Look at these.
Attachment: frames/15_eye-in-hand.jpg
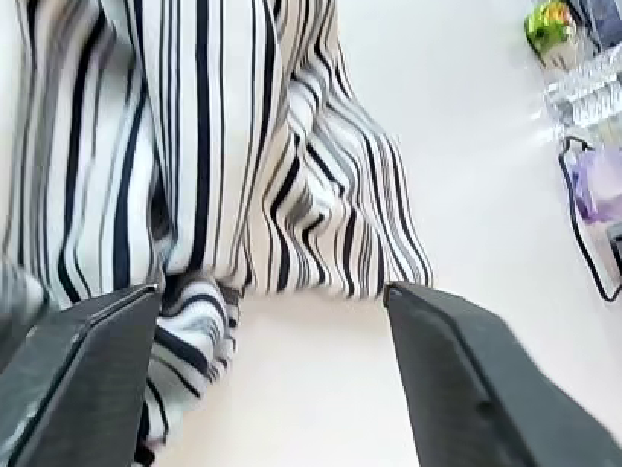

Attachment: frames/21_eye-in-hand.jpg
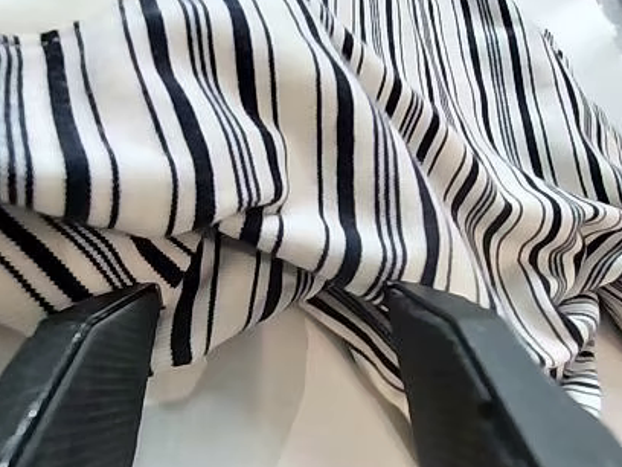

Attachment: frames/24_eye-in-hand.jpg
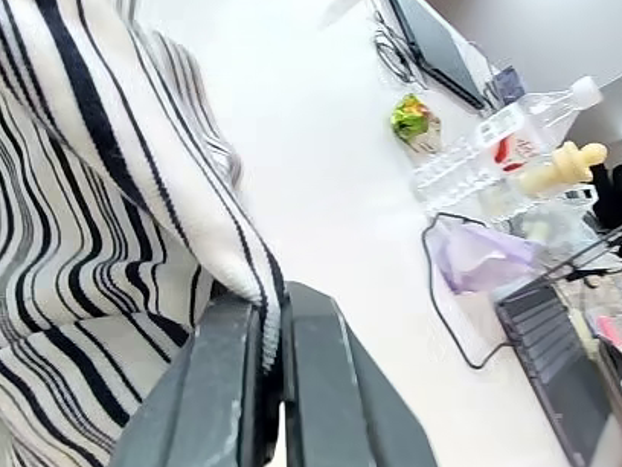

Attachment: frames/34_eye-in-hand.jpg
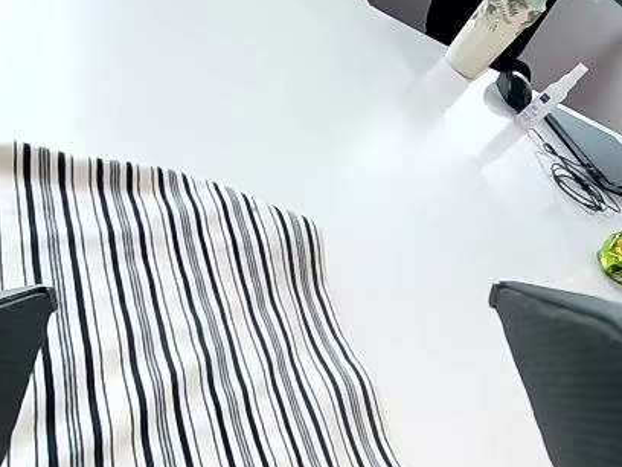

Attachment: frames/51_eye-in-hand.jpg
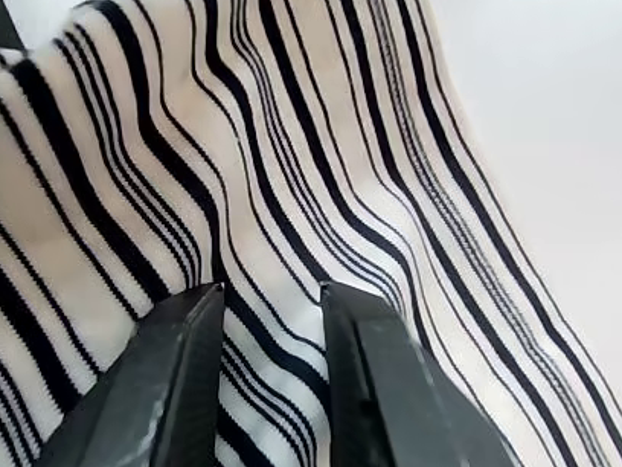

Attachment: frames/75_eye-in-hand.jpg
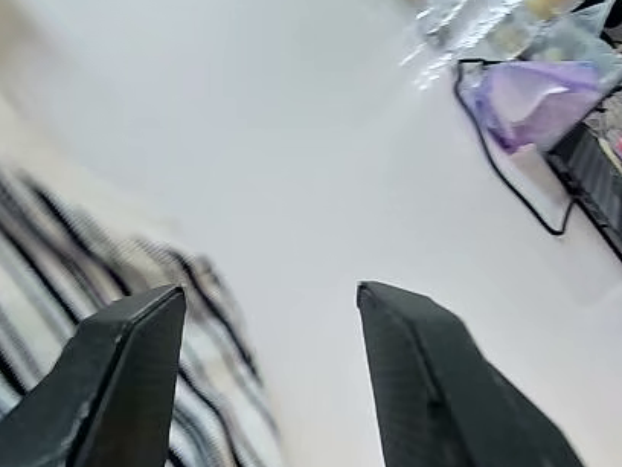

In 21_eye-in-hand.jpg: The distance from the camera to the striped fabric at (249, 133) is 10.2 centimetres.
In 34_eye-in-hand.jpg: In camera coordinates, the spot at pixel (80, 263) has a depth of 22.8 centimetres.
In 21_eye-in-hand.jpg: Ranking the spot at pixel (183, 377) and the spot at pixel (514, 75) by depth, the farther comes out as the spot at pixel (514, 75).
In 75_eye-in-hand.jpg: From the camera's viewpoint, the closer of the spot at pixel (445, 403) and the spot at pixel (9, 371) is the spot at pixel (445, 403).
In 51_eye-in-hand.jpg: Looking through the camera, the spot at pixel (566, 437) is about 11.9 centimetres away.
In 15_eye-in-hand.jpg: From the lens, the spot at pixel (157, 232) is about 12.2 centimetres away.
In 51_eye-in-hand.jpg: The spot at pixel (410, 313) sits 12.1 centimetres from the camera.
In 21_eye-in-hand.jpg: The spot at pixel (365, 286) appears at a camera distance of 10.8 centimetres.
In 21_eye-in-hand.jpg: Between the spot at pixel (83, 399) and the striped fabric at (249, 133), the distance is 6.3 centimetres.
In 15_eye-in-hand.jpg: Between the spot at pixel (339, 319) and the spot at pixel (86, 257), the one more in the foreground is the spot at pixel (86, 257).
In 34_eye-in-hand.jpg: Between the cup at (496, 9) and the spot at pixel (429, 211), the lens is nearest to the spot at pixel (429, 211).
